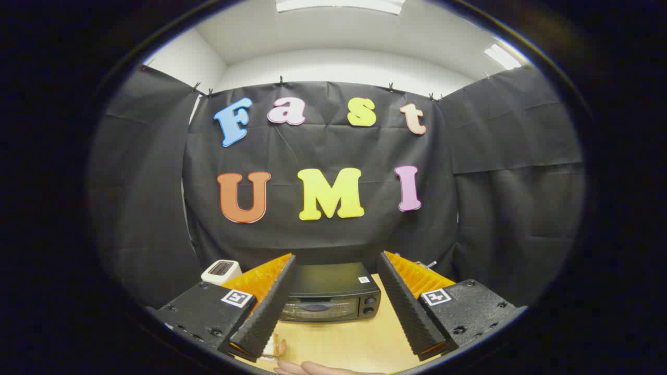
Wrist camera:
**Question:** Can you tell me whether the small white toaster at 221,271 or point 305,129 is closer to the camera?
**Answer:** The small white toaster at 221,271

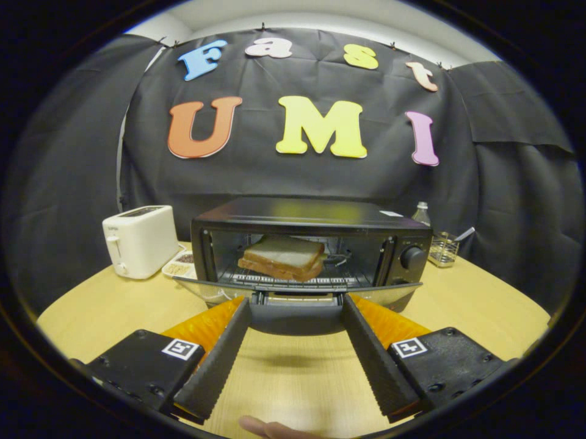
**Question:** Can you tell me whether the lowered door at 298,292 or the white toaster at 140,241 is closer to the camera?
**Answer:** The lowered door

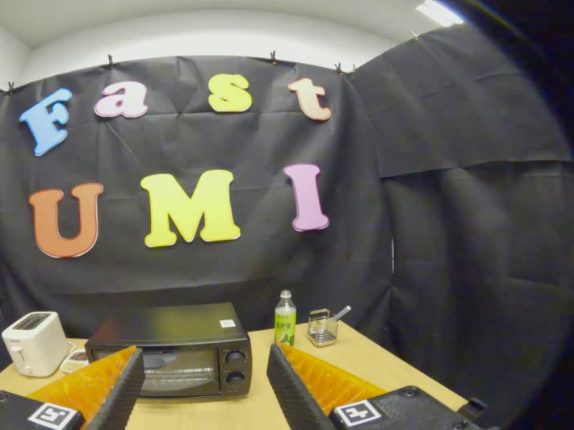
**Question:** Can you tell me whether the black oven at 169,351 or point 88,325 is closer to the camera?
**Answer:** The black oven at 169,351

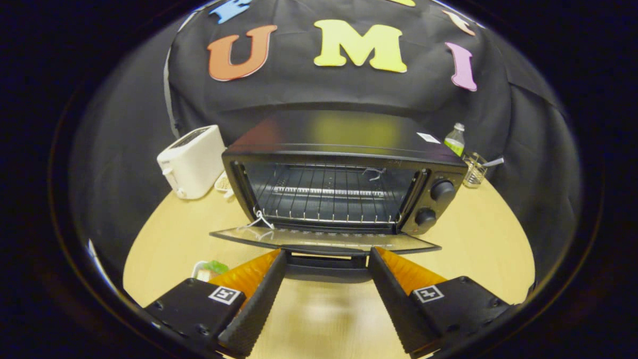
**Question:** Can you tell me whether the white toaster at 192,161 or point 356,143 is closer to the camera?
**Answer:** Point 356,143

